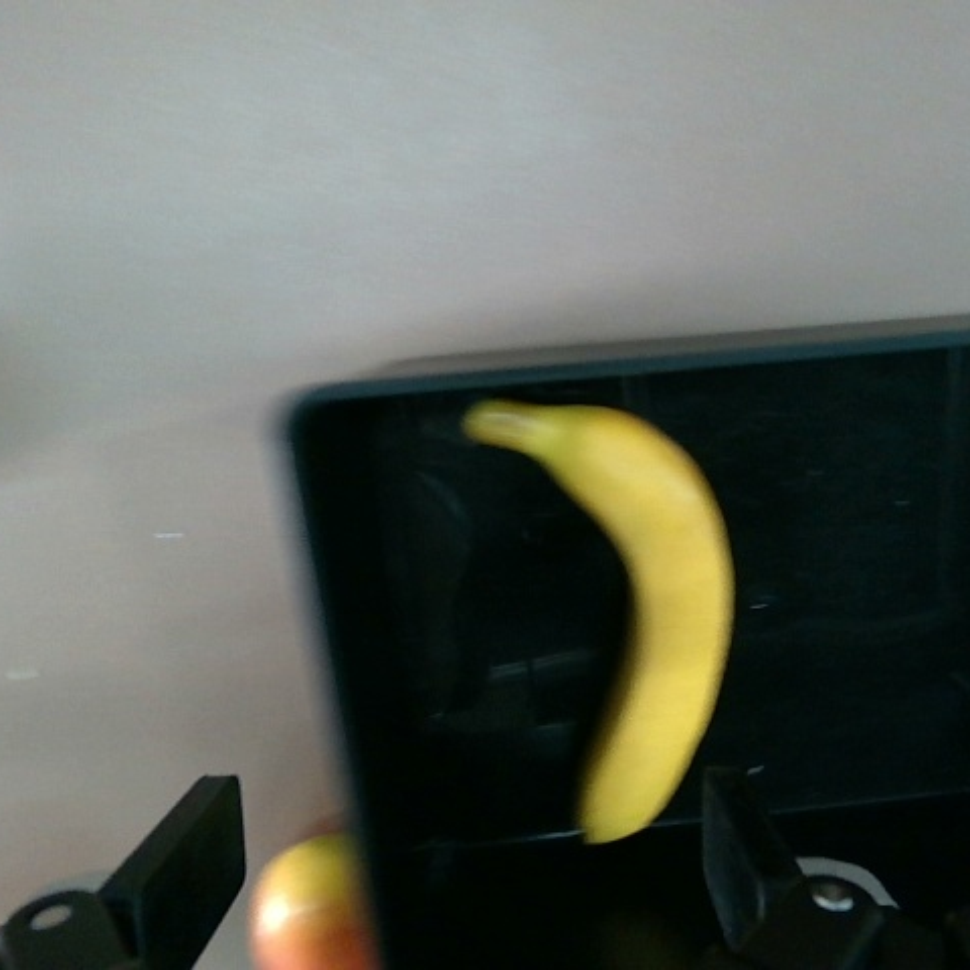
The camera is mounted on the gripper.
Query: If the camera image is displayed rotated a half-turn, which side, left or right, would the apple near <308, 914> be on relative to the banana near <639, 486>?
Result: Right
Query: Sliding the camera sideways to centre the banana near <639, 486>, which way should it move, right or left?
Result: Right
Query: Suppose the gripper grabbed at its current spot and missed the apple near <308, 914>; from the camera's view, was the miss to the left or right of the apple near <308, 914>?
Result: Right
